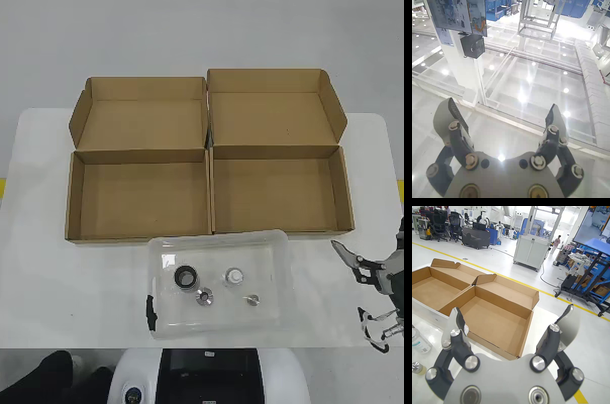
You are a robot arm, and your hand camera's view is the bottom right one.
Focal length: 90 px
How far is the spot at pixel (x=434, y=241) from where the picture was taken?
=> 2.91 m
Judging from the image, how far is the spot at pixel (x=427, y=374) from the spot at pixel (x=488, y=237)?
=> 4.25 m
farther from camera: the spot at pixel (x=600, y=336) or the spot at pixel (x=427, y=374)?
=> the spot at pixel (x=600, y=336)
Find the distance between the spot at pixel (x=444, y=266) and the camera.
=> 0.57 m
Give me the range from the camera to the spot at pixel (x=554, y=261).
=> 3.70 m
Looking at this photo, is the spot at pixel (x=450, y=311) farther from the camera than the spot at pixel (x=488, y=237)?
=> no
